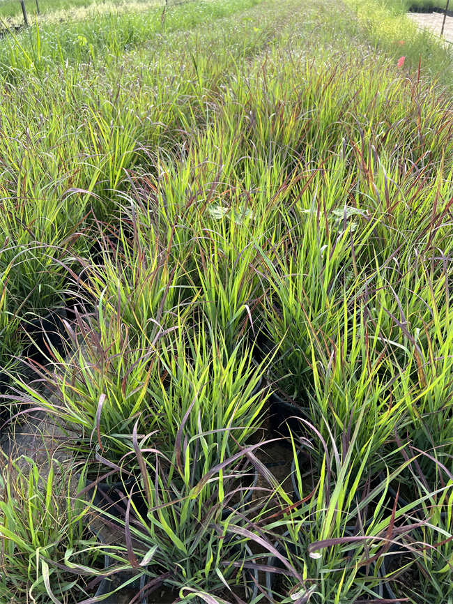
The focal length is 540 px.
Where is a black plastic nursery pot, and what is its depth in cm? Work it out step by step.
Location: (281, 566)
Opposite edges: (268, 565), (382, 591)
Span in pixels = √((382 − 268)² + (591 − 565)²) = 117 px
Real span ≈ 25.0 cm
Depth = focal length × real span ÷ span in pixels = 540 × 25.0 ÷ 117 = 115.4 cm
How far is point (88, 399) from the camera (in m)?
1.33
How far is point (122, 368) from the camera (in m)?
1.33
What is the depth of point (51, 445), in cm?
147.1
